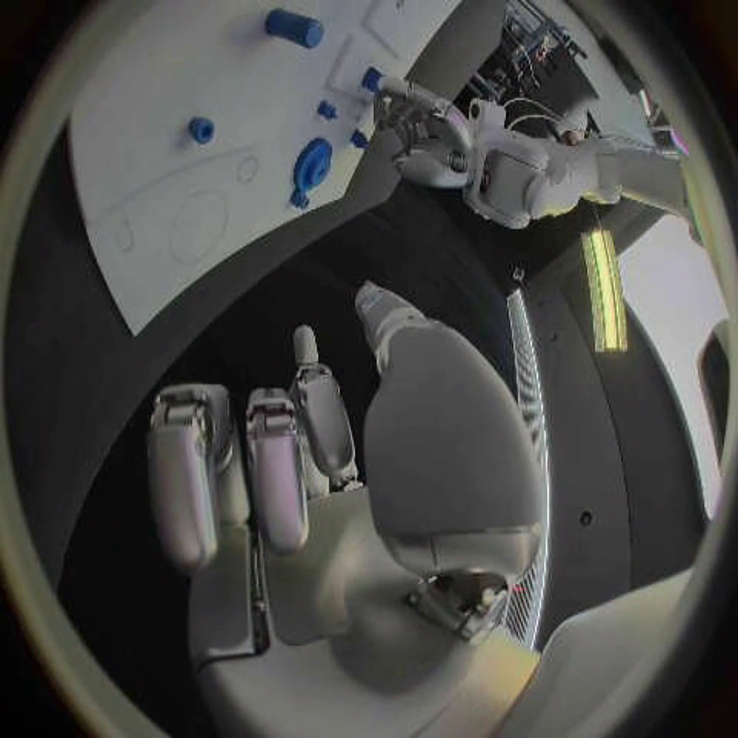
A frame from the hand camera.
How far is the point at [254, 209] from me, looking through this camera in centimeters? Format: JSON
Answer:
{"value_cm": 19.2}
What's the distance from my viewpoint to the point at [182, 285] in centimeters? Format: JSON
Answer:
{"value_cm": 15.9}
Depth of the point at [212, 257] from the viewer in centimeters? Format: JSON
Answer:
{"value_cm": 18.0}
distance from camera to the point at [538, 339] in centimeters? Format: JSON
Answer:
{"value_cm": 158.8}
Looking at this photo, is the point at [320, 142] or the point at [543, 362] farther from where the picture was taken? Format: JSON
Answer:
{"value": "point at [543, 362]"}
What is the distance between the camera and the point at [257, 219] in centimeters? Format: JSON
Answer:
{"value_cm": 20.7}
